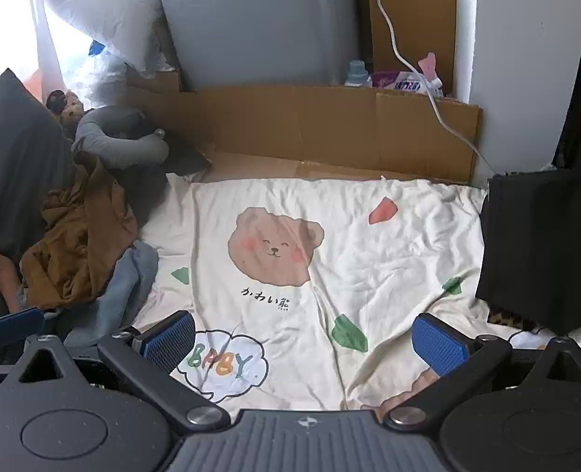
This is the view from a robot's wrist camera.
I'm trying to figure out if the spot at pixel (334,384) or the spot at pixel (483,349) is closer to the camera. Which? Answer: the spot at pixel (483,349)
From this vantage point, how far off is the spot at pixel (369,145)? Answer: about 79.3 centimetres
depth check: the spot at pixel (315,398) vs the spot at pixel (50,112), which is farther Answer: the spot at pixel (50,112)
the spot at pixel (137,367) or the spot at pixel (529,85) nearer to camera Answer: the spot at pixel (137,367)
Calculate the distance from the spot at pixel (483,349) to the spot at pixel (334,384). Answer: about 46.5 centimetres
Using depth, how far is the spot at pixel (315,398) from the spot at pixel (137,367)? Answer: about 47.5 centimetres
